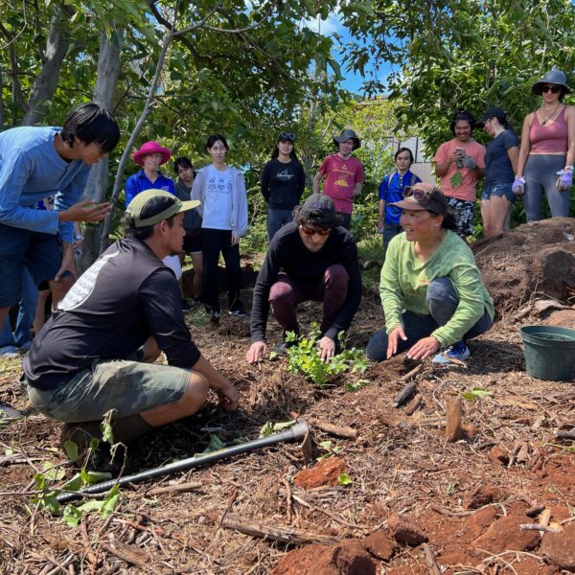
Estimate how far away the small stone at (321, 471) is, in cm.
251.6
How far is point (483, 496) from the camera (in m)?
2.260
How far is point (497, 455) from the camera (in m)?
2.596
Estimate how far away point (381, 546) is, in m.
2.035
